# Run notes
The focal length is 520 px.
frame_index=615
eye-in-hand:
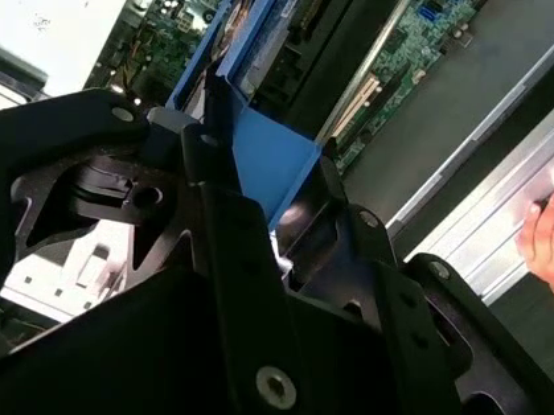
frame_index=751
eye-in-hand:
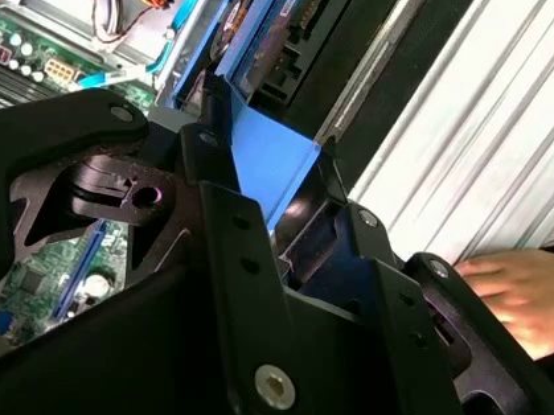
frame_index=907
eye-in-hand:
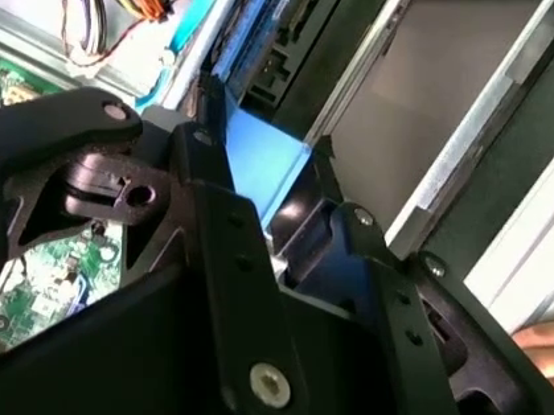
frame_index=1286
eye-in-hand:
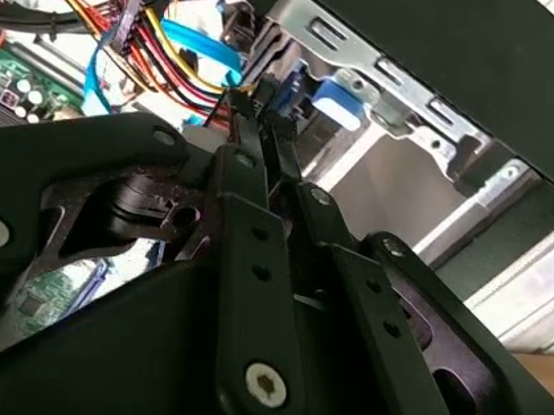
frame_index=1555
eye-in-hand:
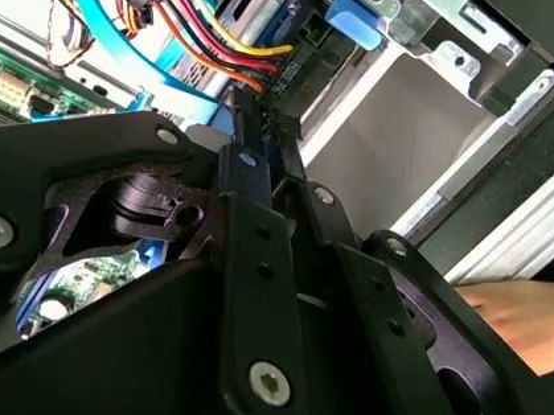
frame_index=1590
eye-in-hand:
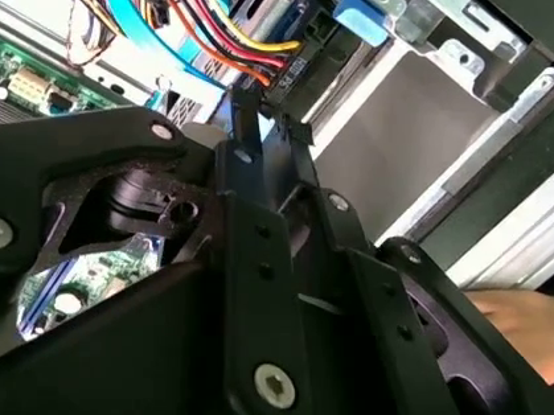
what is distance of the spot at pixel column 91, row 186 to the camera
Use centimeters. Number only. 9.4
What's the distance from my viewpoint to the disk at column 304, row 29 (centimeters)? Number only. 16.3
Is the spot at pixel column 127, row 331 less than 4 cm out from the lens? No
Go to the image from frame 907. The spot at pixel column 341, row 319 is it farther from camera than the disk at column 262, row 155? No
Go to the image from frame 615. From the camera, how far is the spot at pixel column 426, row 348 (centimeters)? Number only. 9.0
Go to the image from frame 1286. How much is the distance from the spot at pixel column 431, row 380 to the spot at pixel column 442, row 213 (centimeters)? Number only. 12.9
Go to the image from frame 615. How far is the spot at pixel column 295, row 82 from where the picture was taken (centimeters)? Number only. 13.3
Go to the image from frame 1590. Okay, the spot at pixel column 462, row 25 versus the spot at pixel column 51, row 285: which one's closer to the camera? spot at pixel column 462, row 25
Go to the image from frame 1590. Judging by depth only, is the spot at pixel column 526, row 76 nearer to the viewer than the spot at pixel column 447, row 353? No
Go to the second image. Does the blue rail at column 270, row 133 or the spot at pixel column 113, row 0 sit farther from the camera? spot at pixel column 113, row 0
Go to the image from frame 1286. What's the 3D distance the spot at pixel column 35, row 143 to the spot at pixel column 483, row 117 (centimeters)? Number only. 13.5
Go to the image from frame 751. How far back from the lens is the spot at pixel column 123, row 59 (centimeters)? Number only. 36.8
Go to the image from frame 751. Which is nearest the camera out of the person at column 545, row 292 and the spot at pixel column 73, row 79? spot at pixel column 73, row 79
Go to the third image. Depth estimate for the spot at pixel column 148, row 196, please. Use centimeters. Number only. 11.1
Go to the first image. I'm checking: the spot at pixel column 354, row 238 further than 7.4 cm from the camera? Yes
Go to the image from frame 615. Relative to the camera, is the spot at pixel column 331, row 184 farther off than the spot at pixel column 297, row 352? Yes
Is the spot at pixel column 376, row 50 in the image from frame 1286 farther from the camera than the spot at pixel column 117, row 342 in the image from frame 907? Yes
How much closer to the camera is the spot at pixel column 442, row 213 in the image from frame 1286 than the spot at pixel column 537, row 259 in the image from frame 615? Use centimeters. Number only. 39.4
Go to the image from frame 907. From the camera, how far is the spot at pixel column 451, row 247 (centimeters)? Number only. 16.3
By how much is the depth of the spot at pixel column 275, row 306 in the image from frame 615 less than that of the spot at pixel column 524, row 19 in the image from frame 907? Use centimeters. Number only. 10.0
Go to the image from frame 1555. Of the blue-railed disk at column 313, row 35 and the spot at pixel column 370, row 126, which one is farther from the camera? spot at pixel column 370, row 126
